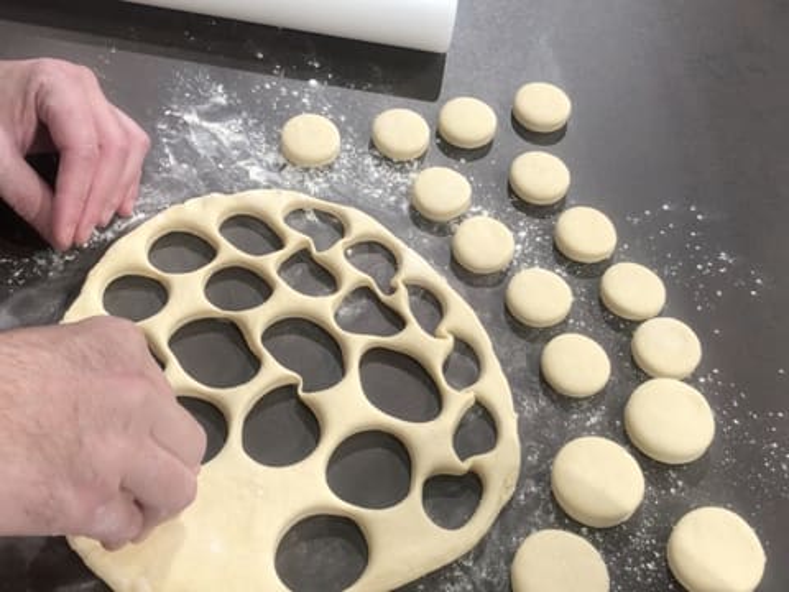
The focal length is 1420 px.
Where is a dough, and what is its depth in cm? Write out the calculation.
Pixel: (669, 421)
Edge pixels: (630, 397), (709, 446)
Apparent size = sqrt((709 - 630)**2 + (446 - 397)**2) = 93 px
Physical size ~ 6.9 cm
Distance from the camera = focal length * physical size / apparent size = 1420 * 6.9 / 93 = 105.4 cm
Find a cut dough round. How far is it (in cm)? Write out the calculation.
Pixel: (597, 482)
Edge pixels: (559, 451), (633, 512)
Apparent size = sqrt((633 - 559)**2 + (512 - 451)**2) = 96 px
Physical size ~ 6.8 cm
Distance from the camera = focal length * physical size / apparent size = 1420 * 6.8 / 96 = 100.6 cm
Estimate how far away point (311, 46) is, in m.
1.28
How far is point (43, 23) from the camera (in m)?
1.26
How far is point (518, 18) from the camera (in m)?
1.34
